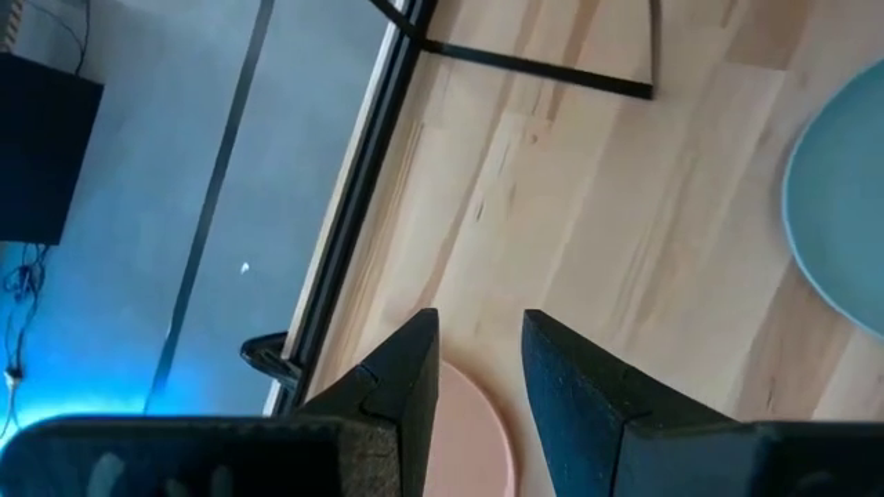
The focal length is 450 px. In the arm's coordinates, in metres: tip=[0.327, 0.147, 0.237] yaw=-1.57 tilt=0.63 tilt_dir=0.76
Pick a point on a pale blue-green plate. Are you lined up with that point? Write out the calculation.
Pale blue-green plate: pixel (833, 184)
Where the gripper would land, going straight down: (613, 305)
Gap right in the image ≈ 0.132 m
Gap up in the image ≈ 0.075 m
Image right, in the arm's axes = (cos(yaw), sin(yaw)) = (cos(-1.57), sin(-1.57)) = (0.001, -1.000)
Image up, in the arm's axes = (-sin(yaw), cos(yaw)) = (1.000, 0.001)
Move = gap right × image right + gap up × image up = 0.132 × (0.001, -1.000) + 0.075 × (1.000, 0.001) = (0.075, -0.132) m
Target = tip + move = (0.327, 0.147) + (0.075, -0.132) = (0.402, 0.015) m
Distance to move = √(0.075² + (-0.132)²) = 0.152 m
Lined up (within 0.02 m)? 0.152 ≥ 0.02, so no
